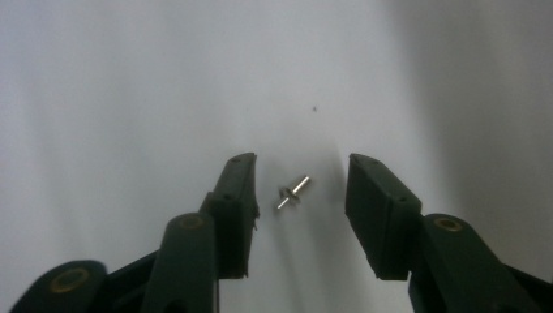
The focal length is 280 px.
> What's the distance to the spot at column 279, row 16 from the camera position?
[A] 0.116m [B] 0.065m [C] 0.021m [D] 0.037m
[A] 0.116m
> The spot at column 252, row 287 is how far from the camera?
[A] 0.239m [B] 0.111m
[B] 0.111m
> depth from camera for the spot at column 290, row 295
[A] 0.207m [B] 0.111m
[B] 0.111m
